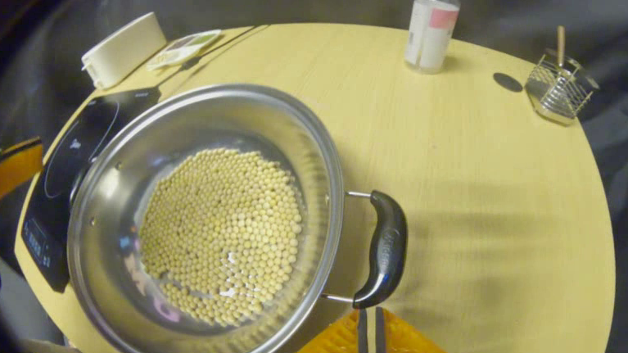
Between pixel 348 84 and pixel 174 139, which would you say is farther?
pixel 348 84

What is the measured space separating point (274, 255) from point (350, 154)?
14.4cm

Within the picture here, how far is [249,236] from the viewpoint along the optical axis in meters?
0.23

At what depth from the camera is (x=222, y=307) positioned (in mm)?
197

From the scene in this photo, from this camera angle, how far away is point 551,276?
0.543 feet

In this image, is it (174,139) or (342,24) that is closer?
(174,139)

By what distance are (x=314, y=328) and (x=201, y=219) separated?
0.16m

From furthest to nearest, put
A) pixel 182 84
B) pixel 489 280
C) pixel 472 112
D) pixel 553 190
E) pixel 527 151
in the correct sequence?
pixel 182 84
pixel 472 112
pixel 527 151
pixel 553 190
pixel 489 280

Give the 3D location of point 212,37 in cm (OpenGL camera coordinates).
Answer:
(-25.5, 36.9, -50.0)

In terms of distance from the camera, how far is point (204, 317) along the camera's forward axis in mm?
193

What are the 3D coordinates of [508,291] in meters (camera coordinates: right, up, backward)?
(0.176, -0.118, -0.171)

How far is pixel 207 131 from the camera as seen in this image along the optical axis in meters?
0.27

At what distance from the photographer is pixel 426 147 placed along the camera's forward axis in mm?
276

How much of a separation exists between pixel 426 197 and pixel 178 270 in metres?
0.26

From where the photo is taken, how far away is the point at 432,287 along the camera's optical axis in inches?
7.49

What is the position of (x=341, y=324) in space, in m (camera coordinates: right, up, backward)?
(0.010, -0.083, -0.111)

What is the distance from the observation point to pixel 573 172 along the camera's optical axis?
22.6cm

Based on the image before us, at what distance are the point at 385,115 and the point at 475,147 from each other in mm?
119

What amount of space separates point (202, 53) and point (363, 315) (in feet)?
2.01

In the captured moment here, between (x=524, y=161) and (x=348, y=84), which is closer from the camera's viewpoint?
(x=524, y=161)

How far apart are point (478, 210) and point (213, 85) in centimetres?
30.6

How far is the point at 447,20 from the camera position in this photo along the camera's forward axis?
0.26 m

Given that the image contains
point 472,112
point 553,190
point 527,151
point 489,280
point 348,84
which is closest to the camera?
point 489,280
